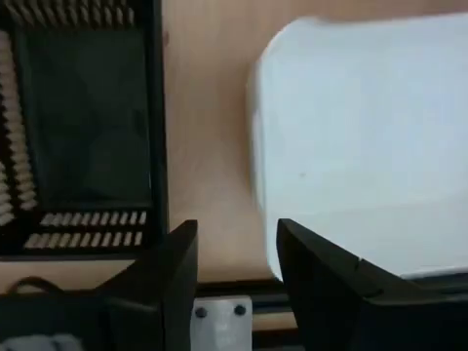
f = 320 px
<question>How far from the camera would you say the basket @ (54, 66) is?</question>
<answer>I'd say 8.3 in.</answer>
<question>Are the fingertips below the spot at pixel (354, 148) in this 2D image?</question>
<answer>Yes.</answer>
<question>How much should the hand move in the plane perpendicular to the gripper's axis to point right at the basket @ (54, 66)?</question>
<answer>The offset is 4.5 in left and 2.0 in up.</answer>
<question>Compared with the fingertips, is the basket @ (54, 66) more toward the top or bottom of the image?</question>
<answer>The basket @ (54, 66) is nearer the top of the image than the fingertips.</answer>
